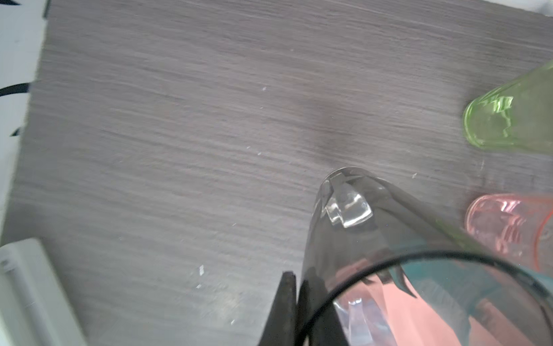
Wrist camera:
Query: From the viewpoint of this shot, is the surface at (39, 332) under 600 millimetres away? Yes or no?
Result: yes
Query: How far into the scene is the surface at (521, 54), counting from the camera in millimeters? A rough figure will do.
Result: 231
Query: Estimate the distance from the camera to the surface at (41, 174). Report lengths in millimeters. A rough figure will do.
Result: 301
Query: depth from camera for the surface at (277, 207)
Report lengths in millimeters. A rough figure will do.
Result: 271
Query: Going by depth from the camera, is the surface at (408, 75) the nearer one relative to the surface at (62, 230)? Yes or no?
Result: yes
